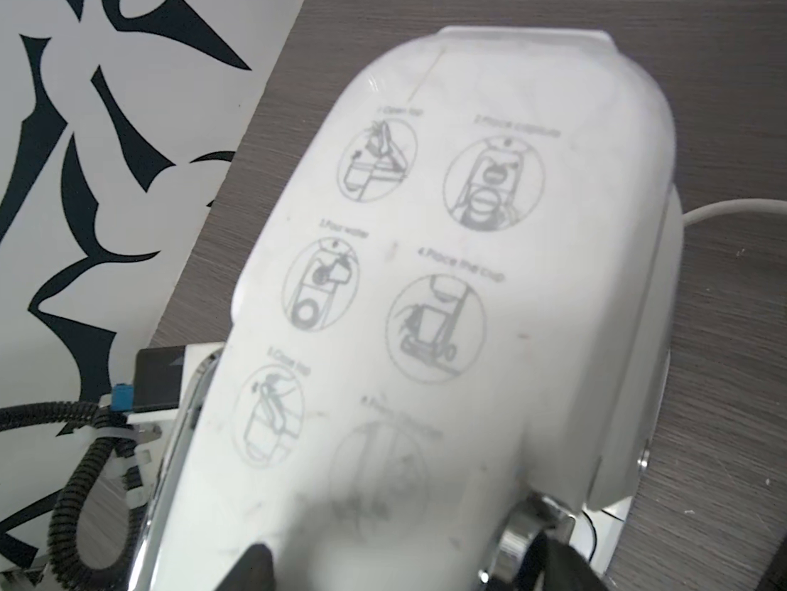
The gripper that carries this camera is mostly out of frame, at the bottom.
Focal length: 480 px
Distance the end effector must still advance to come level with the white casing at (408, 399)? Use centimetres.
About 1.8 centimetres, forward only.

